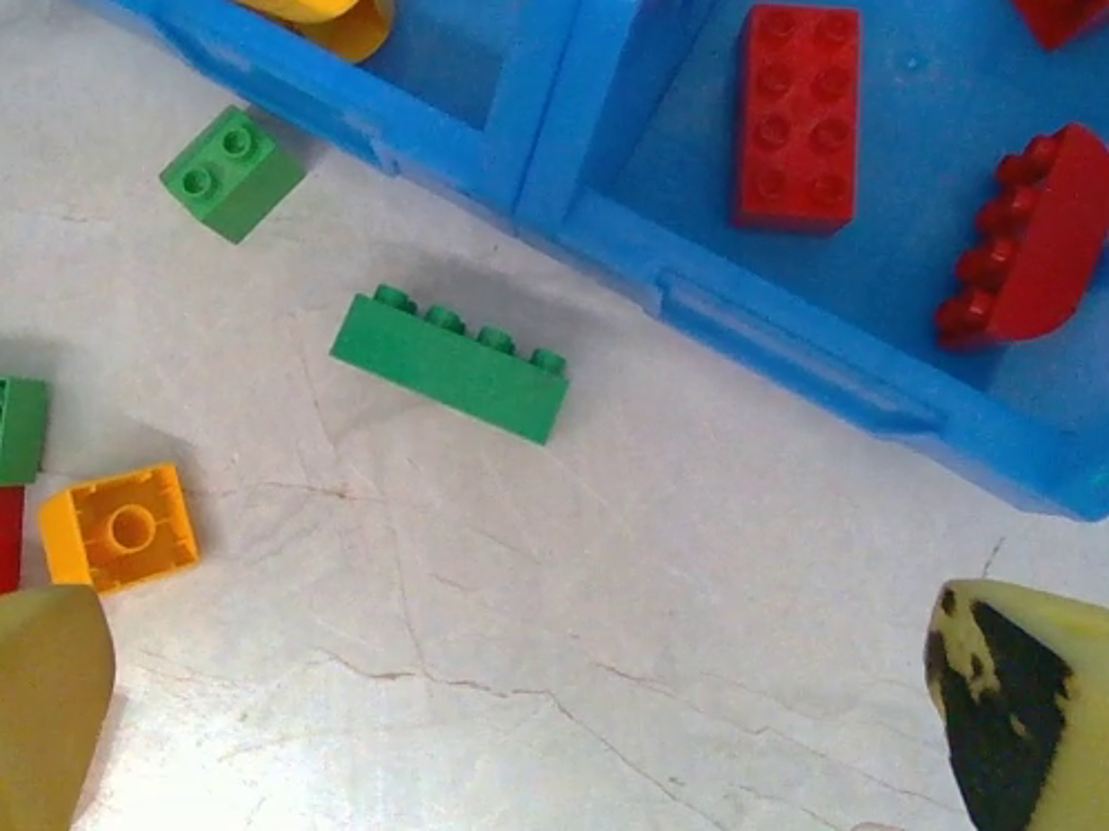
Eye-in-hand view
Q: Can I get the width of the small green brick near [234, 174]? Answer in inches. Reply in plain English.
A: roughly 1.2 in
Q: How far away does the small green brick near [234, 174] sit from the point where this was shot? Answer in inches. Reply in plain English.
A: Maybe 9.9 in.
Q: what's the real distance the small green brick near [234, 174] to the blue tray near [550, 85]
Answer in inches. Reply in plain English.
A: Approximately 4.6 in.
